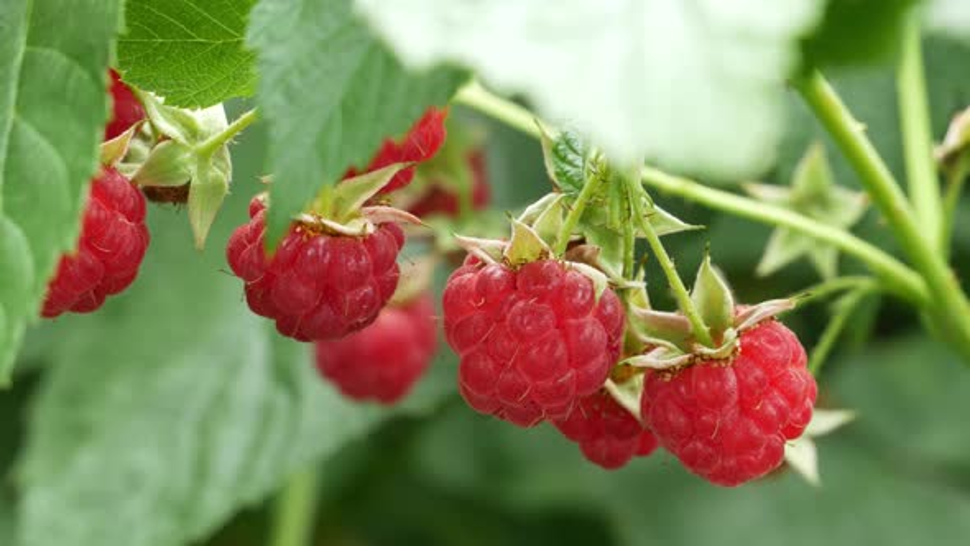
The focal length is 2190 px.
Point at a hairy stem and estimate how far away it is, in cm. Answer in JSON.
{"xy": [798, 224], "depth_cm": 25.9}
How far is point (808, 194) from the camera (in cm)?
29.2
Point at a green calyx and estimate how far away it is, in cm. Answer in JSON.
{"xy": [681, 333], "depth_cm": 23.2}
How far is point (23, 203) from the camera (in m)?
0.21
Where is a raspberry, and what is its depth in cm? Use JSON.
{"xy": [530, 337], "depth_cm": 22.2}
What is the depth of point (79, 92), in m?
0.21
